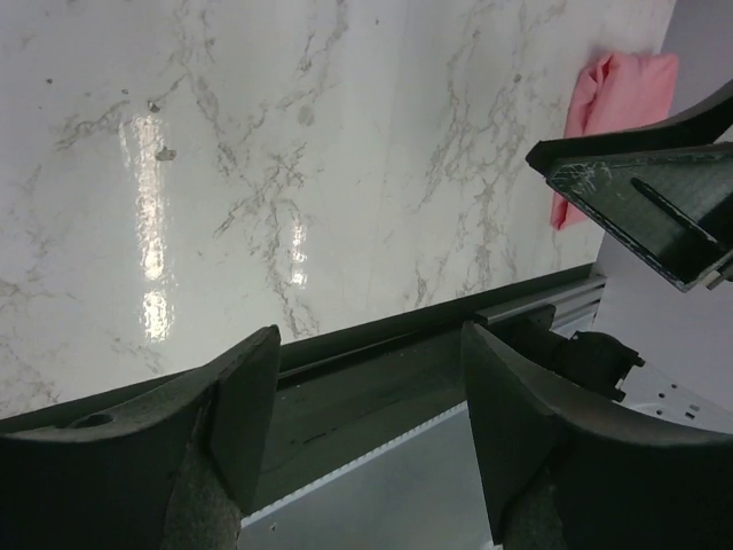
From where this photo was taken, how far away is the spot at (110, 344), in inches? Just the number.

10.2

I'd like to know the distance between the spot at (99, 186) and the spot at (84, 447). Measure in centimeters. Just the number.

21.8

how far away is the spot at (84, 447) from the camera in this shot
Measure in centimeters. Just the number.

5.0

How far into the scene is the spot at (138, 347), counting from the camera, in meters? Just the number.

0.271

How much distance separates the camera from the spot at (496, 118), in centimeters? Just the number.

43.2

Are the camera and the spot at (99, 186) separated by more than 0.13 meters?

yep

